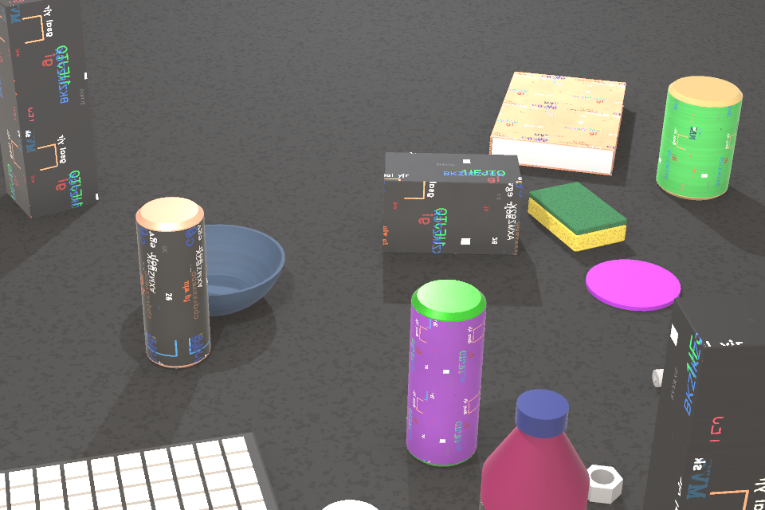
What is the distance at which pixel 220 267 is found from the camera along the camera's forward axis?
1221mm

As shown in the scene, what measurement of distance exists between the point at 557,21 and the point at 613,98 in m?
0.34

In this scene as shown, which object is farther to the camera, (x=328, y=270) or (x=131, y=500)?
(x=328, y=270)

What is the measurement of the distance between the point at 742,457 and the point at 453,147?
739mm

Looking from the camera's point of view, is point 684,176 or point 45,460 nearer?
point 45,460

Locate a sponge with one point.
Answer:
[577,216]

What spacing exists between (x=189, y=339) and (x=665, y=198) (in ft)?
1.81

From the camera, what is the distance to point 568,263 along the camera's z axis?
125.9 centimetres

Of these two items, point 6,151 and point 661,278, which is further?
point 6,151

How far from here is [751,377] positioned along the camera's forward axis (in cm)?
76.3

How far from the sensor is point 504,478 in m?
0.78

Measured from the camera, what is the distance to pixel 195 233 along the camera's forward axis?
1041 mm

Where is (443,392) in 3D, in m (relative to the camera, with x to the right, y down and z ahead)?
(0.043, 0.098, 0.953)

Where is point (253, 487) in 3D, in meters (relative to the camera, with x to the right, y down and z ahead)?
(-0.091, 0.163, 0.940)

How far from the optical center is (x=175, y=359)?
108.6 cm

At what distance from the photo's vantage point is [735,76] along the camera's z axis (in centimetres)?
167.8

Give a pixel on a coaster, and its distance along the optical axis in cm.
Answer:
(633, 284), 121.9 cm

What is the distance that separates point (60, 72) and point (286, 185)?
260 millimetres

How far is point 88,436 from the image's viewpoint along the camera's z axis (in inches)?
39.93
